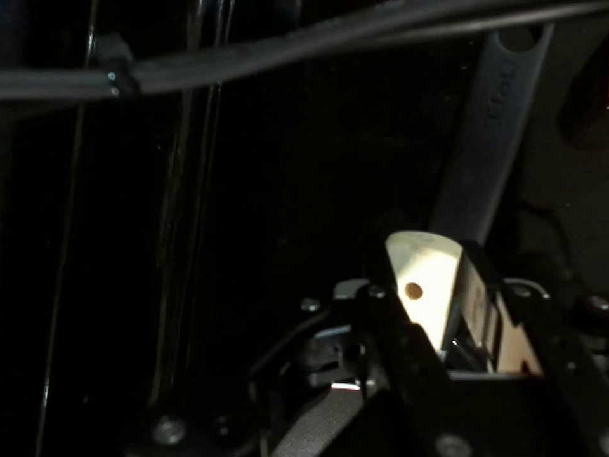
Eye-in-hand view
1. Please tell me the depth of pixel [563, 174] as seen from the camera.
about 28.0 cm
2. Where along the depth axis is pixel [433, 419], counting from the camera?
about 7.2 cm
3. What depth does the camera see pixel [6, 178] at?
about 21.0 cm
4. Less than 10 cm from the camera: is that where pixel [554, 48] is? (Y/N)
N
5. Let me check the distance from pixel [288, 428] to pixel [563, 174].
about 25.1 cm
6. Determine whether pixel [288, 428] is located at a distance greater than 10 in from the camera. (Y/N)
N
